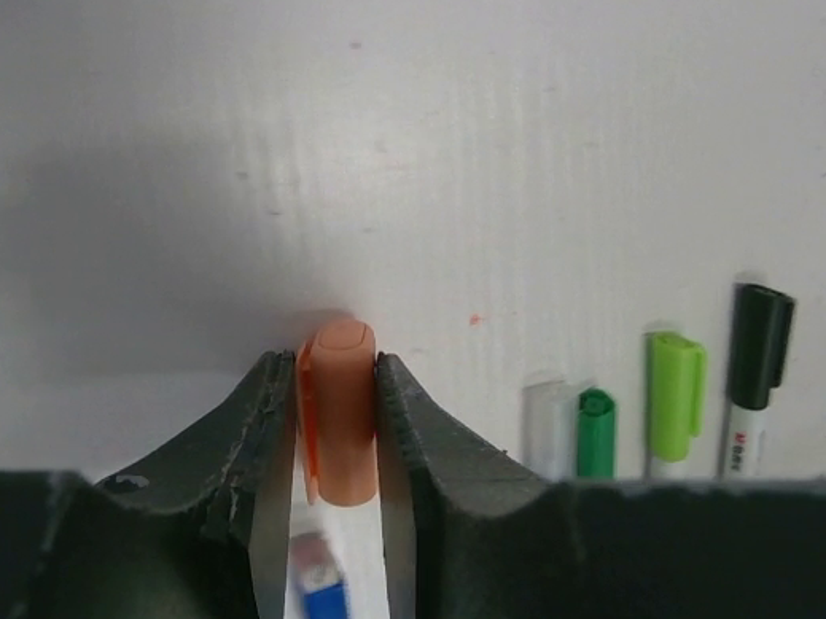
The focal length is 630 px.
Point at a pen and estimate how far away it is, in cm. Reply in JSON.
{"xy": [677, 360], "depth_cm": 18.3}
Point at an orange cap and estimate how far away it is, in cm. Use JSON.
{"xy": [338, 357], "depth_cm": 13.5}
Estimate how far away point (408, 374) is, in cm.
12.6
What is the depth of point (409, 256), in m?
0.156
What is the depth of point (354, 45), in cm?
13.7
